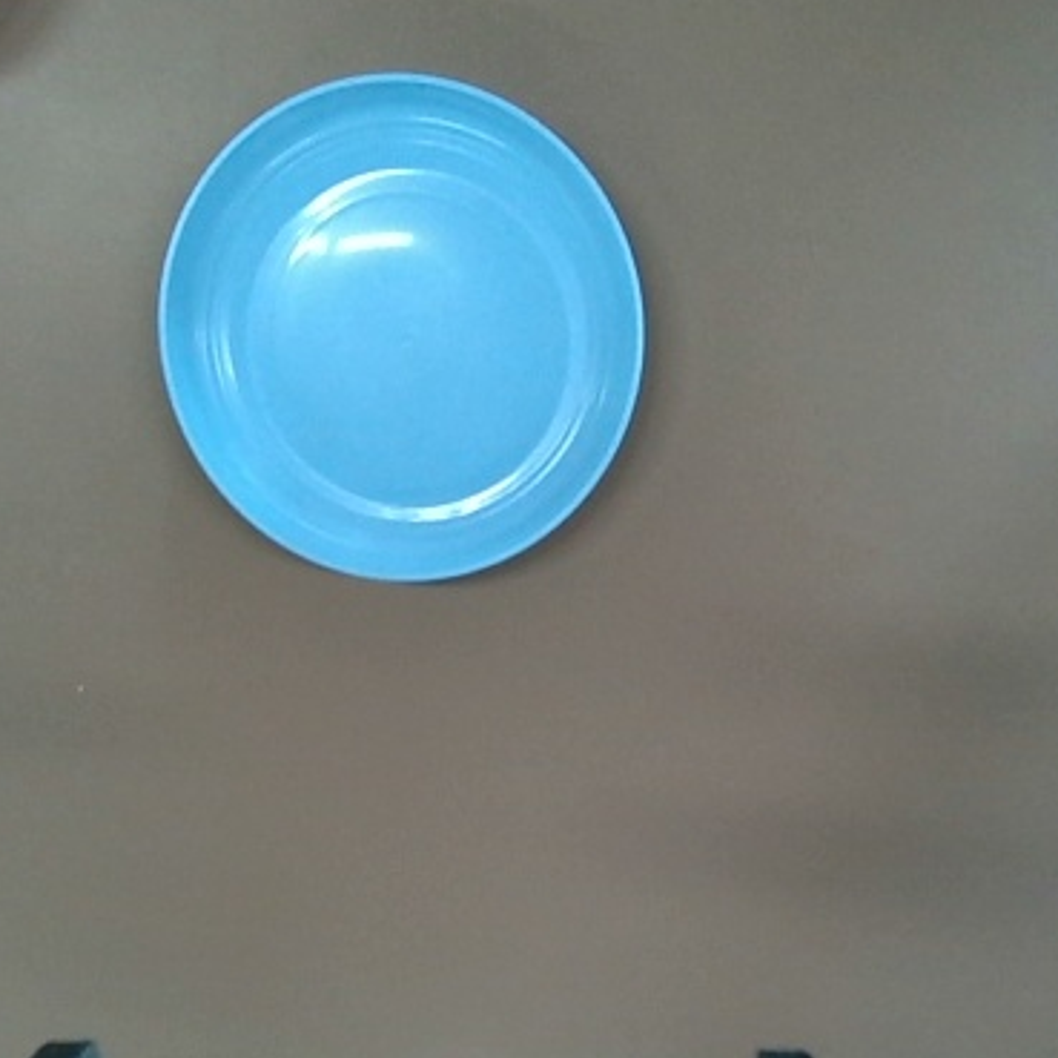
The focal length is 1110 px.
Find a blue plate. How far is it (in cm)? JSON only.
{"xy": [405, 325], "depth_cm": 46.9}
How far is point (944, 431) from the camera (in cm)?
47.2
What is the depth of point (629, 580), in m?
0.497
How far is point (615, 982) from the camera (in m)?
0.551
